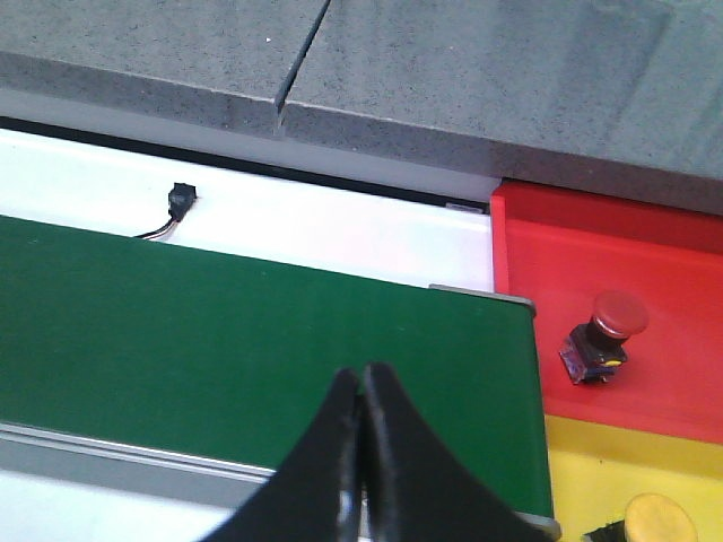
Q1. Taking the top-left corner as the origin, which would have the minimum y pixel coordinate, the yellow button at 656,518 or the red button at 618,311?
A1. the red button

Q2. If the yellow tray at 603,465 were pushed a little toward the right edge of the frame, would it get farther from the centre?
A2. yes

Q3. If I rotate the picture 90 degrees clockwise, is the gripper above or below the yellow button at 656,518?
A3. above

